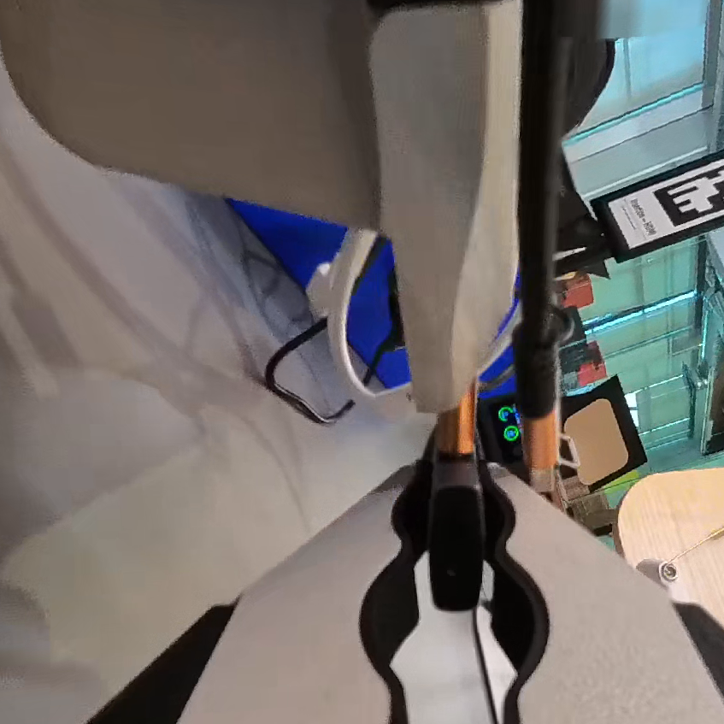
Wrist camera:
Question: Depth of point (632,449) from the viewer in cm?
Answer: I'd say 270.8 cm.

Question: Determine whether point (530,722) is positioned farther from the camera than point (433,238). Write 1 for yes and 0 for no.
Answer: 0

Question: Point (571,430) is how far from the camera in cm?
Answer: 295.5 cm, roughly.

